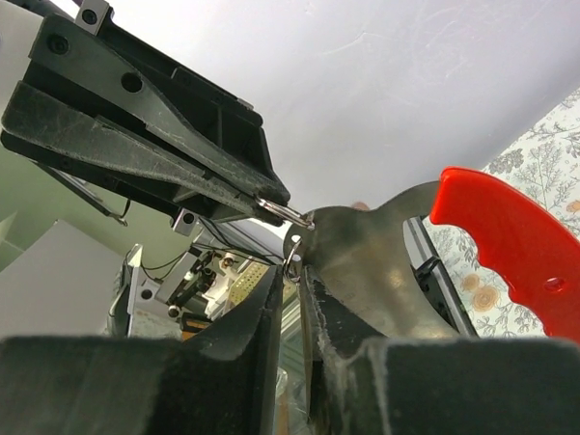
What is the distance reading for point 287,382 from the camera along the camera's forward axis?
0.79 meters

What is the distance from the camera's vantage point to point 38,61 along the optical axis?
5.91 inches

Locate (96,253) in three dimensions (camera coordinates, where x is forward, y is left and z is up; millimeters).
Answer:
(2552, 1307, -242)

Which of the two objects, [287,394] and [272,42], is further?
[287,394]

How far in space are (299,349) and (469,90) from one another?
620 millimetres

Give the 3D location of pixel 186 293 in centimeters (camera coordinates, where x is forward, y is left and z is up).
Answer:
(148.1, 40.6, -30.0)

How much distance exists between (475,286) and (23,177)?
2775 mm

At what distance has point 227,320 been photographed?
0.09 metres

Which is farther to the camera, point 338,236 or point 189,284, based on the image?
point 189,284

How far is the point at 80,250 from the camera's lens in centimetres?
247.9

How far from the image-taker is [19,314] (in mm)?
1934

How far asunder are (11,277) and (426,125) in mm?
2287

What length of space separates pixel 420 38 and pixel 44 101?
64.4cm

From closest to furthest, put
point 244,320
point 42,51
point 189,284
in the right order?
point 244,320
point 42,51
point 189,284

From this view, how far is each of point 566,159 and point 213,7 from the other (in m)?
0.60

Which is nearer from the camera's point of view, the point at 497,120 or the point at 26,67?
the point at 26,67

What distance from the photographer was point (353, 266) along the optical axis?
0.16m

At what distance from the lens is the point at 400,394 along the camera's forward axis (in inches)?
1.21

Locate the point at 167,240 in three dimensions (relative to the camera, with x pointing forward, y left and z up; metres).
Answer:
(2.605, 0.844, -0.160)

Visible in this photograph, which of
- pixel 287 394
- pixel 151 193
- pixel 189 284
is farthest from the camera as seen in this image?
pixel 189 284

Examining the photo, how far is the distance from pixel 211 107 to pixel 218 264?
134.0cm

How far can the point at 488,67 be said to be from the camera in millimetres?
658

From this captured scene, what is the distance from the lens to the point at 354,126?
73.0cm
